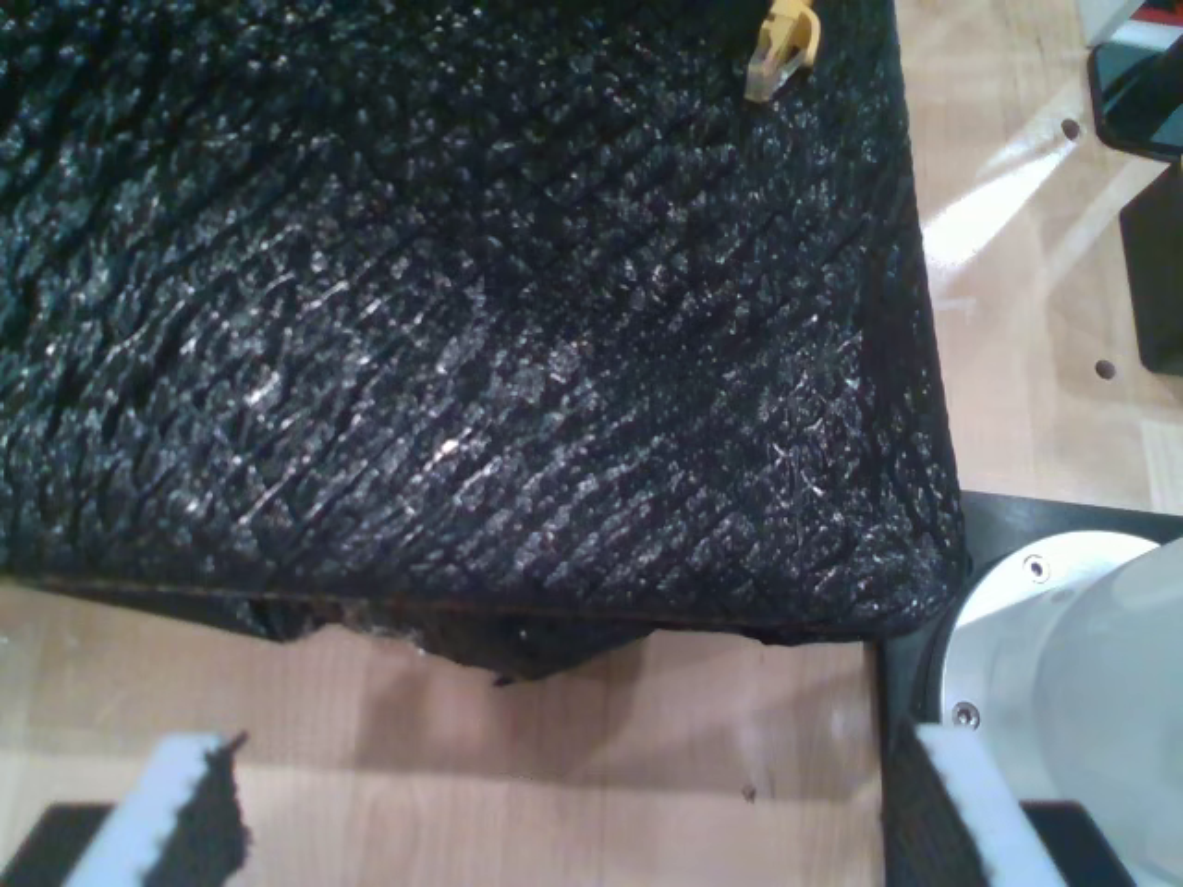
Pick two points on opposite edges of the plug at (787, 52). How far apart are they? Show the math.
Real span ≈ 1.6 cm
Endpoints: (756, 43), (815, 61)
Apparent span = √((815 − 756)² + (61 − 43)²) = 62 px
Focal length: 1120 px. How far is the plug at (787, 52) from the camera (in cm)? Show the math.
Depth = focal length × real span ÷ apparent span = 1120 × 1.6 ÷ 62 = 28.9 cm
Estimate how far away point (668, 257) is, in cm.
26.4
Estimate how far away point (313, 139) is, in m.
0.258
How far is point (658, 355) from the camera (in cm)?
25.4
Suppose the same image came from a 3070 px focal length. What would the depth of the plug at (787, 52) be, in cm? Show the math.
Depth = focal length × real span ÷ apparent span = 3070 × 1.6 ÷ 62 = 79.2 cm
